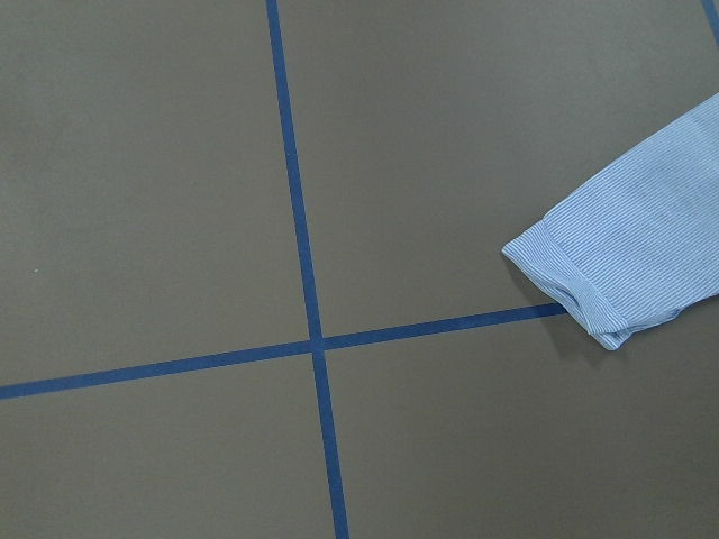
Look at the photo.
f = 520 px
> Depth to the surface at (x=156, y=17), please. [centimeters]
47.1
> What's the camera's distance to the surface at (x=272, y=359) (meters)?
0.409
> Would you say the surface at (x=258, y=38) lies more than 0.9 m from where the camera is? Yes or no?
No.
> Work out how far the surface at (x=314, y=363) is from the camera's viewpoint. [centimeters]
40.8
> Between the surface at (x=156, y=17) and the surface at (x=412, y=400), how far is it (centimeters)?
40.4
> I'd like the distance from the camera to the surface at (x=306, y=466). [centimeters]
39.3
